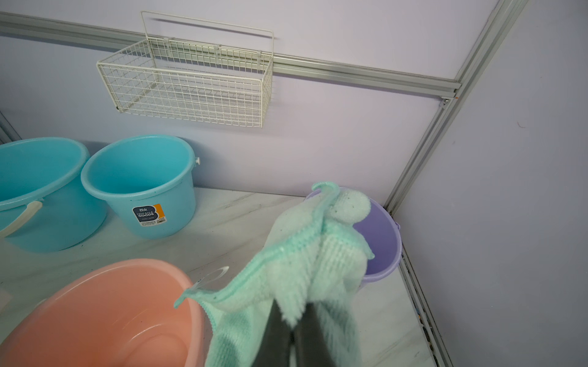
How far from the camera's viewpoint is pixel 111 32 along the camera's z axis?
0.421 metres

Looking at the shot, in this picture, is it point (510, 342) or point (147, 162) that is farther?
point (147, 162)

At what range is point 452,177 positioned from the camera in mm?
517

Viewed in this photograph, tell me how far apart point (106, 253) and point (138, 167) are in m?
0.213

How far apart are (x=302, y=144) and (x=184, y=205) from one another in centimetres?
36.0

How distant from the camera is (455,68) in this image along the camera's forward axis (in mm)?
480

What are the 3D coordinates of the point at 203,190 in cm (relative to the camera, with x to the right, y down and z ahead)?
(-29.3, 3.2, 69.2)

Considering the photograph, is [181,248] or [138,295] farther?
[181,248]

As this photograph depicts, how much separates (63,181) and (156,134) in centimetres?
20.9

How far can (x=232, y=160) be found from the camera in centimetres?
65.7

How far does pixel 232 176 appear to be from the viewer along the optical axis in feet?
2.288

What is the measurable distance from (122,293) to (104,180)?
27.2 cm

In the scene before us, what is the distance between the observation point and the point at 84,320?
31.3 centimetres

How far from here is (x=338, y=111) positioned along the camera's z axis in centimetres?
55.3

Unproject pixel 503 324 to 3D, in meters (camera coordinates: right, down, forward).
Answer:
(0.393, 0.248, 0.378)

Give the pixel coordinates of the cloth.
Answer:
[302,263]

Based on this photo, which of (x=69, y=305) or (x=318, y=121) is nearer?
(x=69, y=305)

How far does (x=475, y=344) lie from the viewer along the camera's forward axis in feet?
1.404
